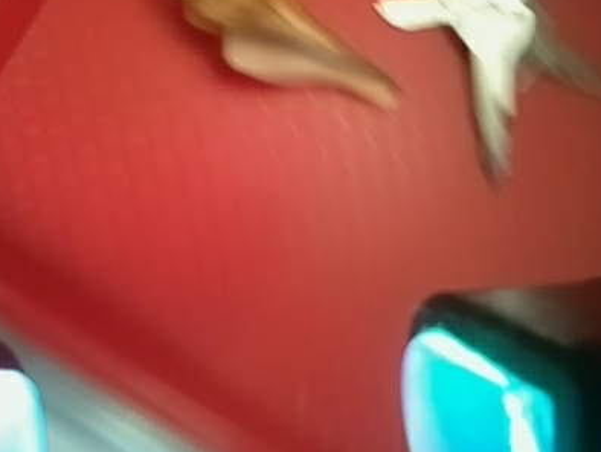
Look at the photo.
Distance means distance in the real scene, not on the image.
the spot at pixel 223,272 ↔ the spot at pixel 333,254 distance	0.038 m
